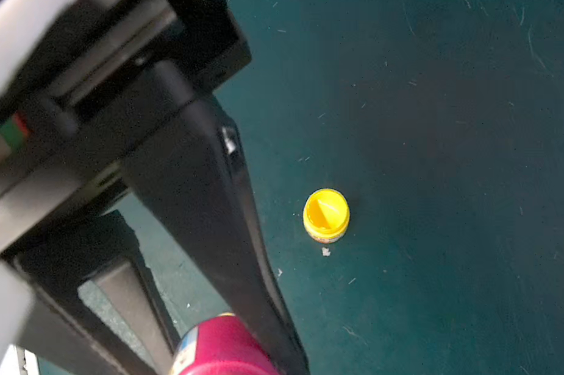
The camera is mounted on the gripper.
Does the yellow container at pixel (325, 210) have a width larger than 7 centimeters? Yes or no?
no

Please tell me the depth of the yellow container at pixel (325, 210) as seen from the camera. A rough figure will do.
30 centimeters

